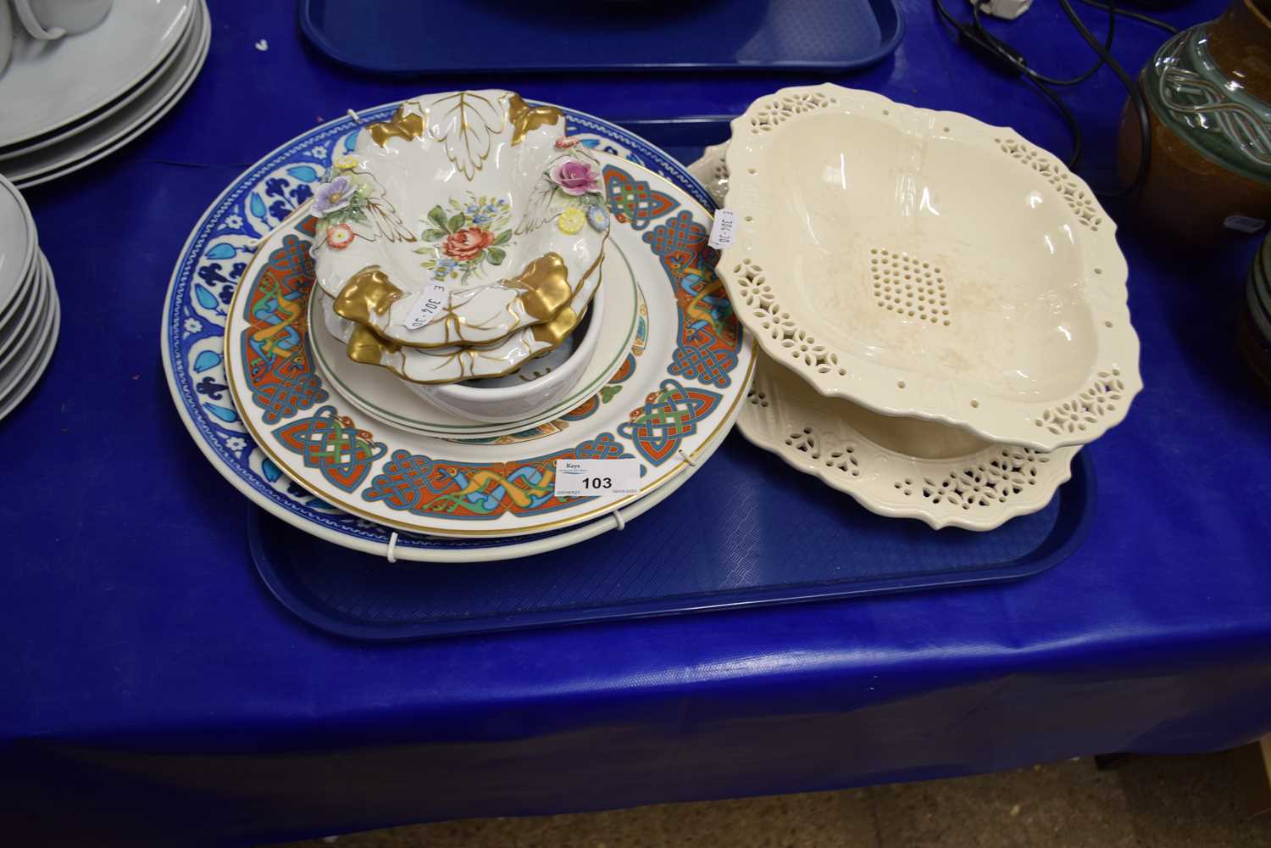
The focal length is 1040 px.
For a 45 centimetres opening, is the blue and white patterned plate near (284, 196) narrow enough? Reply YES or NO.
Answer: YES
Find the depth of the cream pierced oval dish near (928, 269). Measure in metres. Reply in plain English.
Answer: In camera coordinates, the cream pierced oval dish near (928, 269) has a depth of 0.612 metres.
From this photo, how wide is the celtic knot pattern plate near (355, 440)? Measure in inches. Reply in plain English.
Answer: Width-wise, the celtic knot pattern plate near (355, 440) comes in at 11.3 inches.
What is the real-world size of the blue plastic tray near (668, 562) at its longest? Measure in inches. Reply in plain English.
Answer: Physically, the blue plastic tray near (668, 562) is about 17.1 inches in length.
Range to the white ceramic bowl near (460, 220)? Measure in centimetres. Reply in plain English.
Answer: The white ceramic bowl near (460, 220) has a depth from the camera of 51.7 centimetres.
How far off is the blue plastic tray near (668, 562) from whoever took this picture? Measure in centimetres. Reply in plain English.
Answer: The blue plastic tray near (668, 562) appears at a camera distance of 55.6 centimetres.
